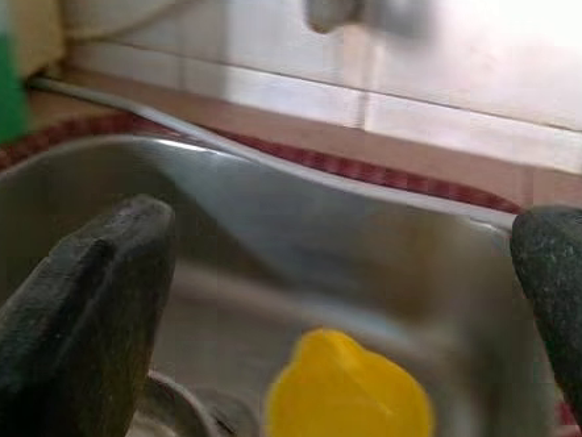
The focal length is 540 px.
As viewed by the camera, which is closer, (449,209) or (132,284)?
(132,284)

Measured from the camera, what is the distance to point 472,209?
0.362m

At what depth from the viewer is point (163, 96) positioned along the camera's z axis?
19.90 inches

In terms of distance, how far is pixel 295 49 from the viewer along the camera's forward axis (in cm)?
45.6

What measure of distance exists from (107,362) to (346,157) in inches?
14.41

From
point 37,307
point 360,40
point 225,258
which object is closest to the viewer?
point 37,307

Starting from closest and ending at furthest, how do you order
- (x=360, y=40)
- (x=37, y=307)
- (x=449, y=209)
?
1. (x=37, y=307)
2. (x=449, y=209)
3. (x=360, y=40)

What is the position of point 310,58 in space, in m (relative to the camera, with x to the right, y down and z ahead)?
(0.017, -0.141, 0.455)

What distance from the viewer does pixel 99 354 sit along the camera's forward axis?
6.7 centimetres

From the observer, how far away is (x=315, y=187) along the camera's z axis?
1.337 ft

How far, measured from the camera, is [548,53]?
385mm

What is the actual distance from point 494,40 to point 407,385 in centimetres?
26.5

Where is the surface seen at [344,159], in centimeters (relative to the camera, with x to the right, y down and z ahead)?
(4.3, -4.7, 41.5)

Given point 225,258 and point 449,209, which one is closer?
point 449,209

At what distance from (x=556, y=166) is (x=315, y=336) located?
9.36 inches

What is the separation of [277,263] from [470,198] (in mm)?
173

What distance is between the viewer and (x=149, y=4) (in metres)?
0.488

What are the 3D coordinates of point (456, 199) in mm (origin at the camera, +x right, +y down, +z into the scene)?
(119, -14, 376)

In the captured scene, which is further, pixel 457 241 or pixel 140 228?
pixel 457 241

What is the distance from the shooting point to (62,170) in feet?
1.432

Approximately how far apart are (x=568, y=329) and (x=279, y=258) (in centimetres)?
38.1

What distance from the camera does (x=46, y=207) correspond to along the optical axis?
0.433m

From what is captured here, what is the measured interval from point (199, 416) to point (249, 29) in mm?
319
